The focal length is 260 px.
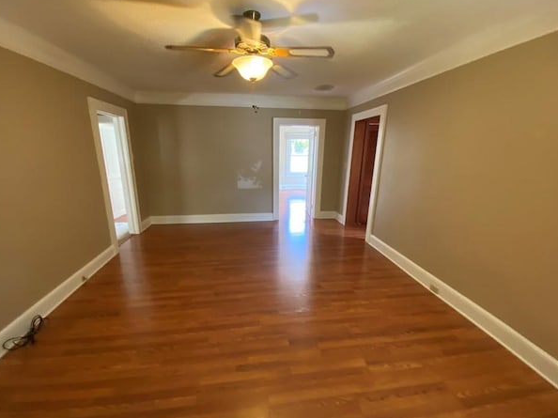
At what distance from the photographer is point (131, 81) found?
355cm

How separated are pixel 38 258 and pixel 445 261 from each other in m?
3.68

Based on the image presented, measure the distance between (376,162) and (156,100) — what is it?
3.70 meters

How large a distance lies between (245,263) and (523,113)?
2896mm

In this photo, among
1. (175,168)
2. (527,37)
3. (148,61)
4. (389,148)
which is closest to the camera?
(527,37)

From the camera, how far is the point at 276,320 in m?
2.17

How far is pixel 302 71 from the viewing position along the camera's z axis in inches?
119

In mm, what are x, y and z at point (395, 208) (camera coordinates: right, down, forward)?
(1498, -9, 3304)

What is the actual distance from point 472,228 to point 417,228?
70 cm

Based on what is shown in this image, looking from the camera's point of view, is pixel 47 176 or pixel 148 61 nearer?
pixel 47 176

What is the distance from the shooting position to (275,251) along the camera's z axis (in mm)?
3629

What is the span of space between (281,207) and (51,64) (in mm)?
4657

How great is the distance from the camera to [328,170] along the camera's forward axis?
16.7ft

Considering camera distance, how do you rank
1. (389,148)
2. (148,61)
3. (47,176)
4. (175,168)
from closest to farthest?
(47,176) < (148,61) < (389,148) < (175,168)

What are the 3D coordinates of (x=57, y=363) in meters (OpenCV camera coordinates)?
(-1.50, 1.06, 1.71)

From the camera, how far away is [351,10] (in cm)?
169

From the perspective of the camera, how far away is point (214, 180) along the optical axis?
189 inches

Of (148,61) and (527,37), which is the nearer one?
(527,37)

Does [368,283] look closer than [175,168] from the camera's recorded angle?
Yes

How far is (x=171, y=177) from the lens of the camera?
467 cm

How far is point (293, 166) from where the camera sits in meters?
9.03

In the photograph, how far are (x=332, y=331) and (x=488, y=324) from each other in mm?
1253

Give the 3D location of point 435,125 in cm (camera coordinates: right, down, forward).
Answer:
(157, -84, 259)
